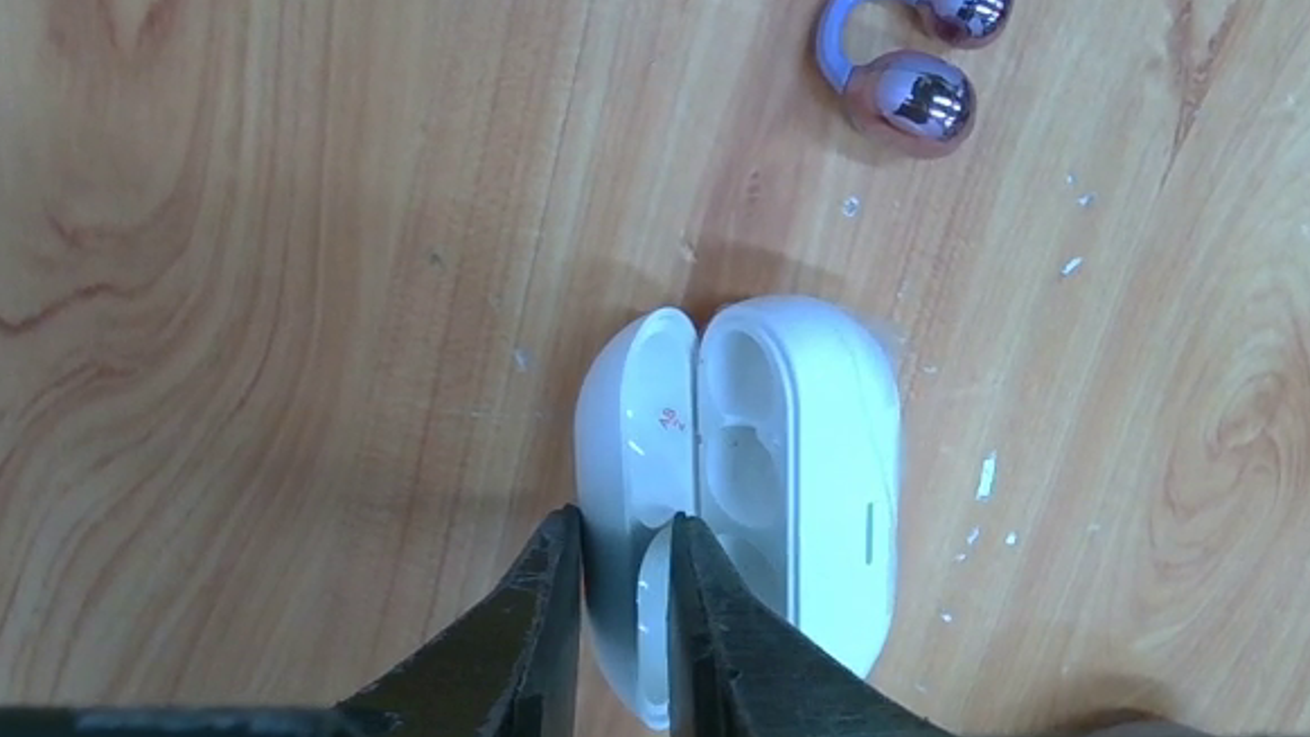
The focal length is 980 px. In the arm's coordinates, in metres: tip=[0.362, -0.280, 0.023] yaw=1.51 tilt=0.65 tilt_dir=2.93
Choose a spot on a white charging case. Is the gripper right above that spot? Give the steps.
White charging case: pixel (740, 422)
Going straight down, the gripper lands at: (626, 533)
Offset right in the image ≈ 0.016 m
Offset up in the image ≈ 0.019 m
Image right, in the arm's axes = (cos(yaw), sin(yaw)) = (cos(1.51), sin(1.51)) = (0.061, 0.998)
Image up, in the arm's axes = (-sin(yaw), cos(yaw)) = (-0.998, 0.061)
Move = offset right * image right + offset up * image up = 0.016 * (0.061, 0.998) + 0.019 * (-0.998, 0.061) = (-0.018, 0.017) m
Target = tip + move = (0.362, -0.280) + (-0.018, 0.017) = (0.344, -0.263) m
Distance to move = sqrt((-0.018)^2 + 0.017^2) = 0.025 m
Lined up (within 0.02 m)? 0.025 >= 0.02, so no
